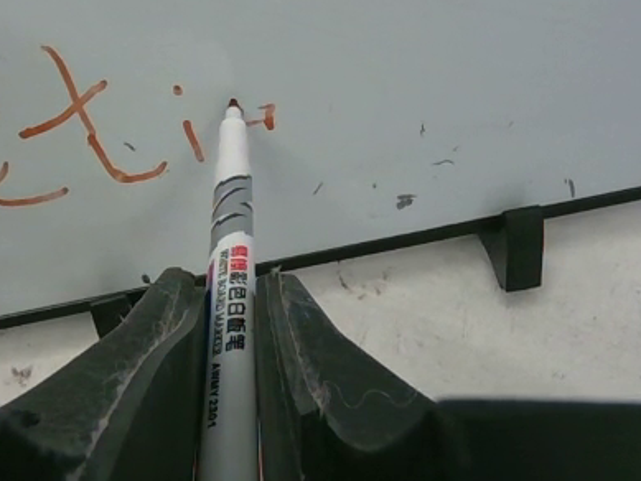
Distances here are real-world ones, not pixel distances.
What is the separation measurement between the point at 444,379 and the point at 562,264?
0.208 feet

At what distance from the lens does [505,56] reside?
0.749 feet

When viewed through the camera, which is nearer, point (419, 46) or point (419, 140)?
point (419, 46)

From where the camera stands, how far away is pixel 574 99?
0.24 m

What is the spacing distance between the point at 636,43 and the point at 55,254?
0.661 feet

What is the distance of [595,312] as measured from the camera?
26.9cm

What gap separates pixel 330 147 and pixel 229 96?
3.9 cm

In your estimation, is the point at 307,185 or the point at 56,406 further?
the point at 307,185

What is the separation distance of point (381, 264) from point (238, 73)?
10.1cm

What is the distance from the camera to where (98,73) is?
0.20 metres

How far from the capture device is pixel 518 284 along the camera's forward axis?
0.27 meters

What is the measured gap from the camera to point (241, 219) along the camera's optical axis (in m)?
0.16

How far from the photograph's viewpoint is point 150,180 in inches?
8.82

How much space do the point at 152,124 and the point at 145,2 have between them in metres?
0.04

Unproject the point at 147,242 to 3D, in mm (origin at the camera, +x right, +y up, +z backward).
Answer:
(-59, -1, -238)

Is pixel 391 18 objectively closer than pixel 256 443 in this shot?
No

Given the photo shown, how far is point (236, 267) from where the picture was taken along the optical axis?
0.15 meters

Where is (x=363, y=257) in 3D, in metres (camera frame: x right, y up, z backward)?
(0.015, -0.006, -0.277)

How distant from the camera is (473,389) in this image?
0.26 meters

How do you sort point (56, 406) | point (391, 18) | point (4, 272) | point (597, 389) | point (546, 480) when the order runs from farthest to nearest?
point (597, 389), point (4, 272), point (391, 18), point (56, 406), point (546, 480)

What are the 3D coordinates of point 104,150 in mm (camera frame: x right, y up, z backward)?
(-67, 28, -214)

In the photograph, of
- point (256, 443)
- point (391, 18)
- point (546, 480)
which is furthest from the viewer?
point (391, 18)

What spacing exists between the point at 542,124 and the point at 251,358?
0.16 meters
